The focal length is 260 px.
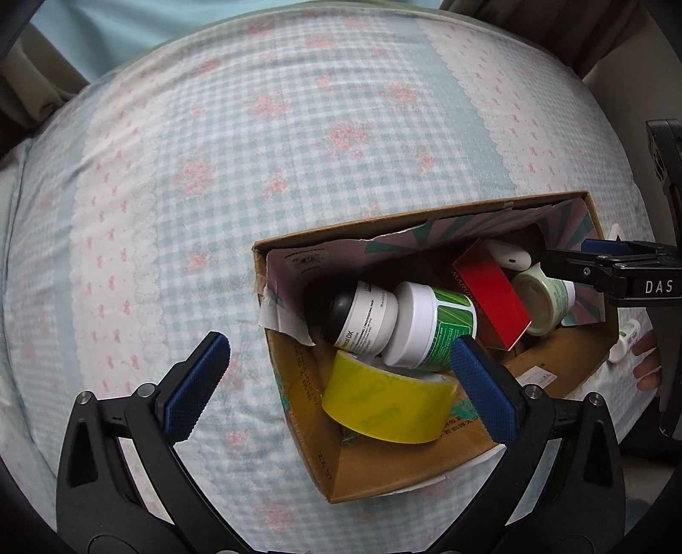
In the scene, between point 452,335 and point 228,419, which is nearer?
point 452,335

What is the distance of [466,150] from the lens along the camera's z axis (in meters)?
0.284

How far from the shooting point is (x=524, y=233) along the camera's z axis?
0.263 metres

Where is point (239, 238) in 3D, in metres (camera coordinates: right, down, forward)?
(-0.102, -0.027, 0.252)

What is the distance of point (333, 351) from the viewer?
0.227m

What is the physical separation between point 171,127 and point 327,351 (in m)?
0.357

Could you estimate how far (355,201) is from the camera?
26.3 cm

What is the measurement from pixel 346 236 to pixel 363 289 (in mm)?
52

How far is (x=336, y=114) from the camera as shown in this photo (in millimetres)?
283

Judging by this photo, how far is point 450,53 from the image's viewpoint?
0.324 meters

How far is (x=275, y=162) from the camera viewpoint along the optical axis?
26.9 centimetres

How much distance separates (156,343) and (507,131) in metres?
0.536

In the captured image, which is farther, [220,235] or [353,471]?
[220,235]

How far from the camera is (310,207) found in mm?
261

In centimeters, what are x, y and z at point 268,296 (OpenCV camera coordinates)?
(-4.0, 1.7, 14.1)

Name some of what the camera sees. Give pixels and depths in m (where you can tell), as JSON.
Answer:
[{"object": "green-labelled white bottle", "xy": [431, 328], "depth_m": 0.172}, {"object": "bedspread", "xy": [256, 149], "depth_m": 0.271}, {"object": "small white tube", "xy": [625, 341]}, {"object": "open cardboard box", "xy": [367, 486], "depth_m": 0.127}, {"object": "black-capped white bottle", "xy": [362, 315], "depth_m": 0.181}, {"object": "white earbud case", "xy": [512, 256], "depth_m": 0.221}]

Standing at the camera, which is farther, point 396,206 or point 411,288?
point 396,206

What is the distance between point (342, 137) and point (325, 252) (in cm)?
17.6
